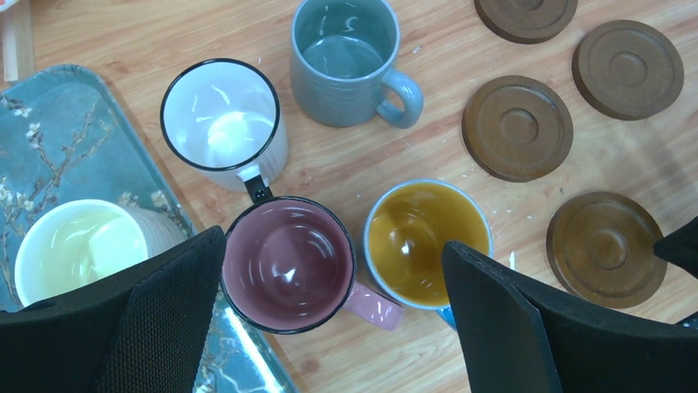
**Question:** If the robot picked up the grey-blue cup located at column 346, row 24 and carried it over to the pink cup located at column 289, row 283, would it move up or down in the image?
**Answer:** down

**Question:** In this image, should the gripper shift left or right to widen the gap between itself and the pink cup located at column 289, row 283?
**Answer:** right

